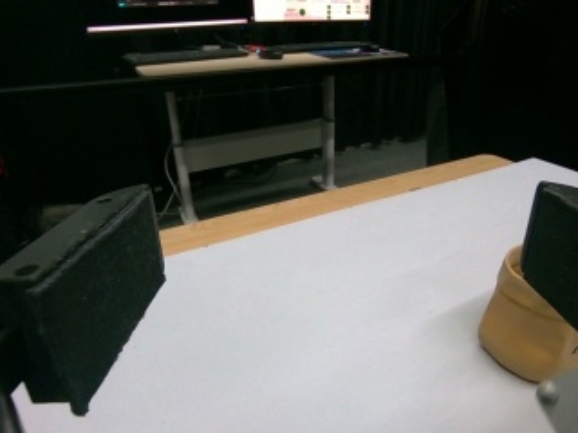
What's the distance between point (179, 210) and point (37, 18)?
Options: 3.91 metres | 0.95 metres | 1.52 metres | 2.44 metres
0.95 metres
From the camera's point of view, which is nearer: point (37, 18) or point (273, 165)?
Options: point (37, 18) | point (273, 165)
point (37, 18)
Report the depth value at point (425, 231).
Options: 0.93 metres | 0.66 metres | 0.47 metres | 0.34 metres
0.47 metres
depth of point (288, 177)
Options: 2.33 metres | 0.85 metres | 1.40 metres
2.33 metres
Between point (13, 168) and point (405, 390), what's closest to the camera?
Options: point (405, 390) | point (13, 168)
point (405, 390)
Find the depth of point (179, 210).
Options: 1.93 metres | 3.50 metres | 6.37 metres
1.93 metres
